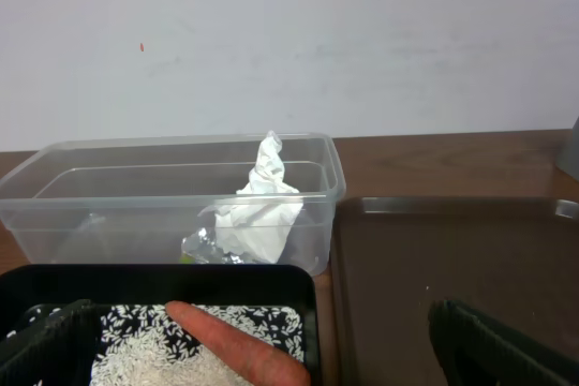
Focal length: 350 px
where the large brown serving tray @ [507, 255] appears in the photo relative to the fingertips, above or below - above
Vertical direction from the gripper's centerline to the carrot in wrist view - down
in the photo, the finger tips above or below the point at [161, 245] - below
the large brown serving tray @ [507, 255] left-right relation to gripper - right
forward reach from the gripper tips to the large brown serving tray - 0.211 m
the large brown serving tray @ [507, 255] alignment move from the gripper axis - 0.240 m right, 0.135 m down
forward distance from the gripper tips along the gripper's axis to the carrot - 0.091 m
